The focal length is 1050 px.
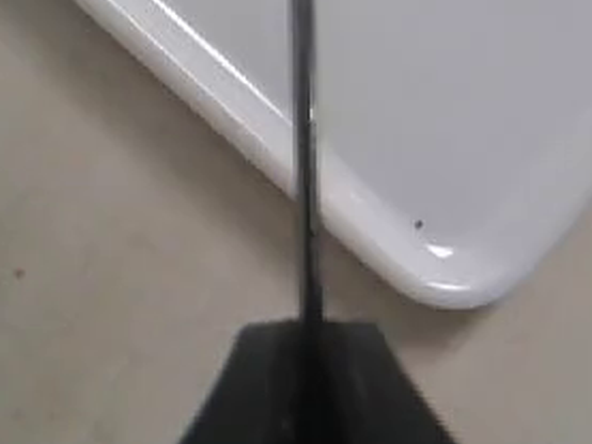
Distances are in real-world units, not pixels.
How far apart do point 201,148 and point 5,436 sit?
91mm

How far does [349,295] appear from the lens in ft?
1.00

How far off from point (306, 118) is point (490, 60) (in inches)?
2.40

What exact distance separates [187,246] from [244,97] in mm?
44

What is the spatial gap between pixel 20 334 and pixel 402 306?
0.11m

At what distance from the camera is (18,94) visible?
0.28 m

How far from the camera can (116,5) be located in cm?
27.6

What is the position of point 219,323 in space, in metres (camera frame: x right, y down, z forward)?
(-0.021, 0.028, 0.295)

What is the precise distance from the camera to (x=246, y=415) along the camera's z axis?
0.10 metres

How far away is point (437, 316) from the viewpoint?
311mm

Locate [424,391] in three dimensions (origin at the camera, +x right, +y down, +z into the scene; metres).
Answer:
(0.037, 0.049, 0.312)

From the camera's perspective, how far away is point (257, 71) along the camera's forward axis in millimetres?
292

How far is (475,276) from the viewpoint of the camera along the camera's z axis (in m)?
0.31

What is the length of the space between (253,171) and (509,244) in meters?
0.08

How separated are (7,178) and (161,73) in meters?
0.05

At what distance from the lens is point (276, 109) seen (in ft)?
0.96

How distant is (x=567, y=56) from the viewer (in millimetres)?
316

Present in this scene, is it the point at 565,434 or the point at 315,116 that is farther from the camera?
the point at 565,434

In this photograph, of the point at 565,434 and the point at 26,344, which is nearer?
the point at 26,344

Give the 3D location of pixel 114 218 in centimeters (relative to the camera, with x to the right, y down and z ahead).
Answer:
(-4.9, -0.1, 28.7)
